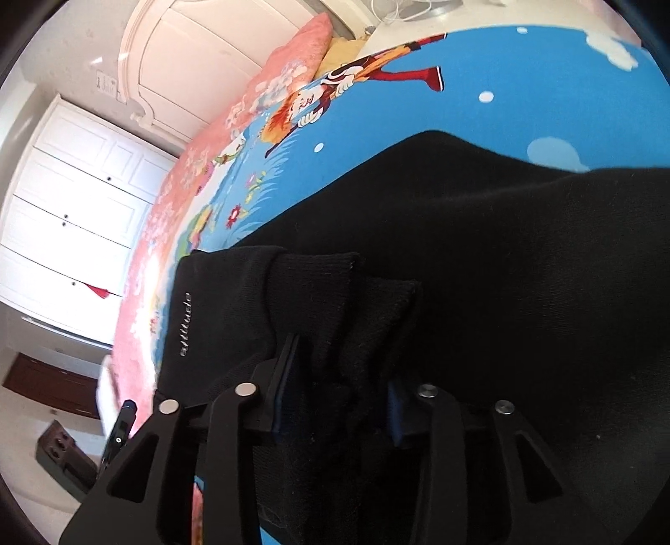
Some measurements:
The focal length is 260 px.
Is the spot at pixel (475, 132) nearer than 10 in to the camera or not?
yes
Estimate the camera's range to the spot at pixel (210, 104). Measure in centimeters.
The spot at pixel (210, 104) sits about 87.4 cm away.
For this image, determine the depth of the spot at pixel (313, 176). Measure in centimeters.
The camera is 22.0 cm from the spot at pixel (313, 176).
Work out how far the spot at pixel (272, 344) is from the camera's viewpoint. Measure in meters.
Roughly 0.123 m.
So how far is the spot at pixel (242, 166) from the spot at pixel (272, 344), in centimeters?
I'd say 36.4 cm.
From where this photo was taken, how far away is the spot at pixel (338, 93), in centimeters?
The camera is 25.3 cm from the spot at pixel (338, 93).
